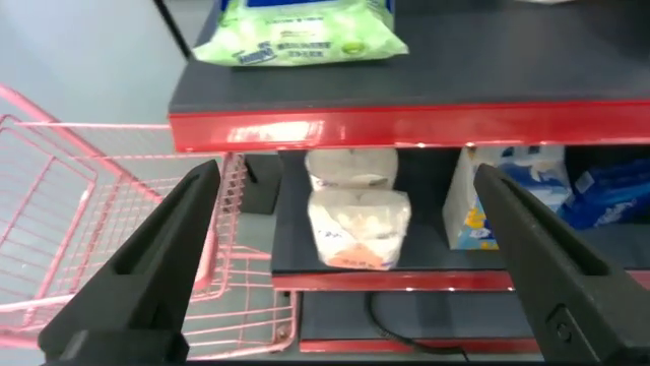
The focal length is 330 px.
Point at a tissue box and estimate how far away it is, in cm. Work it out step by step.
Location: (360, 218)
Edges: (312, 226), (405, 231)
Span in the image = sqrt((405 - 312)**2 + (231 - 226)**2) = 93 px
Physical span ~ 16.0 cm
Depth = focal length * physical span / span in the image = 330 * 16.0 / 93 = 56.8 cm
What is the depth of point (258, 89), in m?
0.335
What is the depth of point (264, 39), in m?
0.327
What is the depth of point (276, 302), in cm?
112.6
